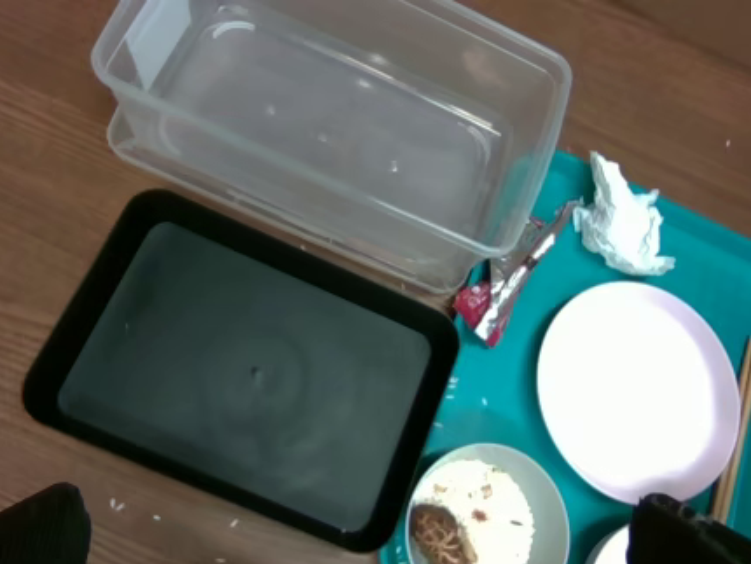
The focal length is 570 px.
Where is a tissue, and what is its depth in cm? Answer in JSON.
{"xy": [617, 224], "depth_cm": 48.7}
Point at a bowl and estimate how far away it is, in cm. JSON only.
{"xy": [547, 505], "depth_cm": 42.7}
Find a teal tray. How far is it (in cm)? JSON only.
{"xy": [730, 278], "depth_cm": 53.7}
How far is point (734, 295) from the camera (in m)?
0.533
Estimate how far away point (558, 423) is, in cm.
46.6
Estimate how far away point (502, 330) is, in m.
0.468
